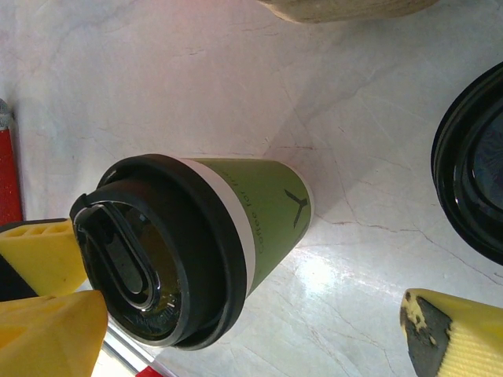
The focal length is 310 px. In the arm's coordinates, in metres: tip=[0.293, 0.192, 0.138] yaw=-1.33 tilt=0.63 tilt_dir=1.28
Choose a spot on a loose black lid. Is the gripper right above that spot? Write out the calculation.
Loose black lid: at (471, 165)
Spot straight below the gripper: (356, 217)
Gap right in the image ~ 0.056 m
Gap up in the image ~ 0.038 m
Image right, in the arm's axes = (cos(yaw), sin(yaw)) = (cos(-1.33), sin(-1.33)) = (0.238, -0.971)
Image up, in the arm's axes = (-sin(yaw), cos(yaw)) = (0.971, 0.238)
Move = gap right * image right + gap up * image up = 0.056 * (0.238, -0.971) + 0.038 * (0.971, 0.238) = (0.050, -0.045) m
New position = tip + move = (0.293, 0.192) + (0.050, -0.045) = (0.343, 0.147) m
Distance to move = sqrt(0.050**2 + (-0.045)**2) = 0.067 m
Lined up (within 0.02 m)? 0.067 >= 0.02, so no
